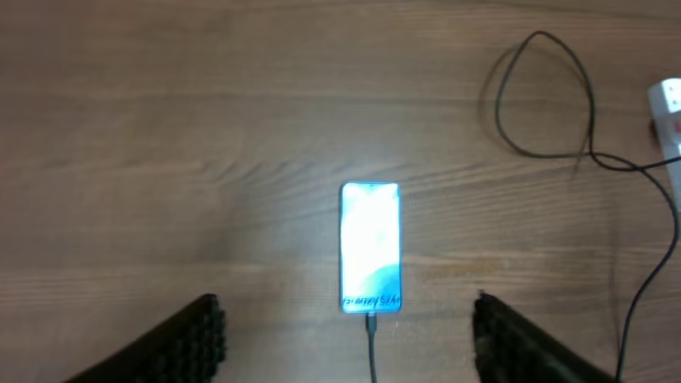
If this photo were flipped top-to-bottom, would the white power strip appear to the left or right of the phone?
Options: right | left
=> right
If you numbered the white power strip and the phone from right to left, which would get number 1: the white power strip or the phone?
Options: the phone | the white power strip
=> the white power strip
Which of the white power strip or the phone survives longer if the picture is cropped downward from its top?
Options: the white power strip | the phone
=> the phone
